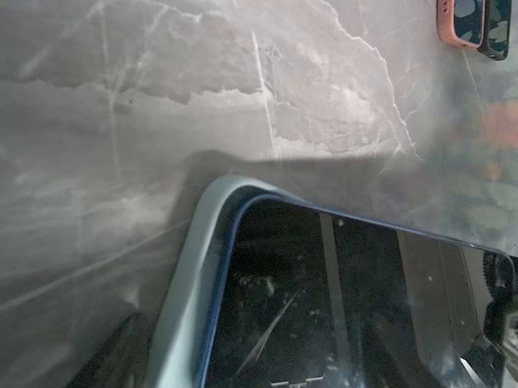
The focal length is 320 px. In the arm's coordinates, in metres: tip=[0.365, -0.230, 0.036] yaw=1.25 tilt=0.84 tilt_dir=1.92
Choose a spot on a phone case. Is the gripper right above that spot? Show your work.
Phone case: pixel (180, 281)
Spot straight below the gripper: (229, 319)
Gap right in the picture ≈ -0.011 m
Gap up in the picture ≈ 0.012 m
Picture right, in the arm's axes = (cos(yaw), sin(yaw)) = (cos(1.25), sin(1.25)) = (0.315, 0.949)
Picture up, in the arm's axes = (-sin(yaw), cos(yaw)) = (-0.949, 0.315)
Move = gap right * picture right + gap up * picture up = -0.011 * (0.315, 0.949) + 0.012 * (-0.949, 0.315) = (-0.015, -0.007) m
New position = tip + move = (0.365, -0.230) + (-0.015, -0.007) = (0.350, -0.237) m
Distance to move = sqrt((-0.015)^2 + (-0.007)^2) = 0.017 m
Lined up (within 0.02 m)? 0.017 < 0.02, so yes
